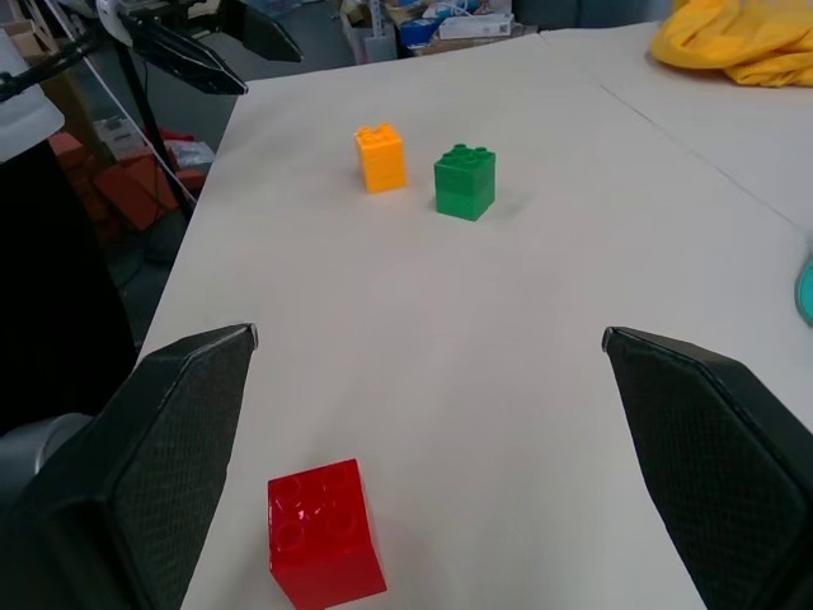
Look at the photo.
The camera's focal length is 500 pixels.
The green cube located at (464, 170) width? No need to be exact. 39 mm
